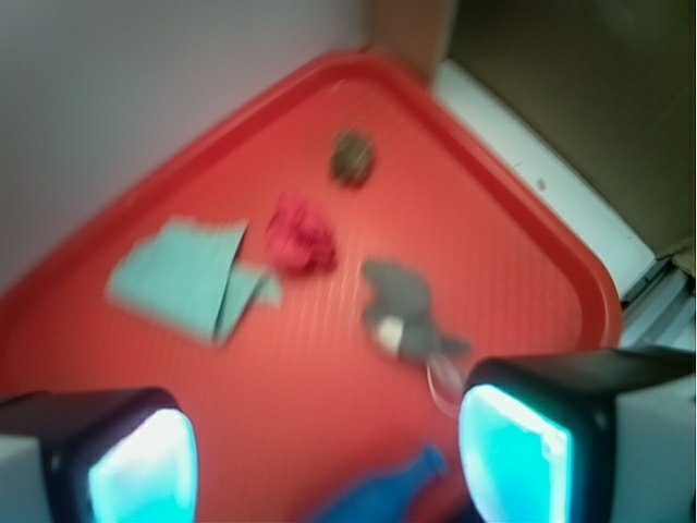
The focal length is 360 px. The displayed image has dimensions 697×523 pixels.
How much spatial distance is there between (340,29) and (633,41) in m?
0.202

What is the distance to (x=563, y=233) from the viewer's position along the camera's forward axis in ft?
0.763

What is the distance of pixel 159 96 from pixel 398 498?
0.297 meters

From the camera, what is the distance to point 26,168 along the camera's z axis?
22.5 centimetres

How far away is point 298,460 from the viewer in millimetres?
227

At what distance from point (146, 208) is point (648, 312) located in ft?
1.236

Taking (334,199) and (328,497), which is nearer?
(328,497)

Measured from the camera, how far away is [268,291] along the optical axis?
255 millimetres

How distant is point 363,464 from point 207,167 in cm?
24.6

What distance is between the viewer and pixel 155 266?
0.265 metres

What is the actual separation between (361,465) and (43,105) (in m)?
0.299

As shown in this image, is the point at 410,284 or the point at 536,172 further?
the point at 536,172

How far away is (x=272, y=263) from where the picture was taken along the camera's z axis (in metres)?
0.260

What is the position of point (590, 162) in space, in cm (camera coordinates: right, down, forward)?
(18.8, -7.5, 24.8)

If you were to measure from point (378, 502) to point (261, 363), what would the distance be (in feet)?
0.364

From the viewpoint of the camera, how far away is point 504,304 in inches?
9.40

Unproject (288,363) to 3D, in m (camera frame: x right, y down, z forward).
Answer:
(-0.029, 0.065, 0.243)

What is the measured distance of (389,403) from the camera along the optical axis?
230 millimetres

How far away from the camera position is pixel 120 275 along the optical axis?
26.6cm

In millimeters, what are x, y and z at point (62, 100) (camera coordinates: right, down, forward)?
(-168, -104, 209)

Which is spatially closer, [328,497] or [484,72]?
[328,497]
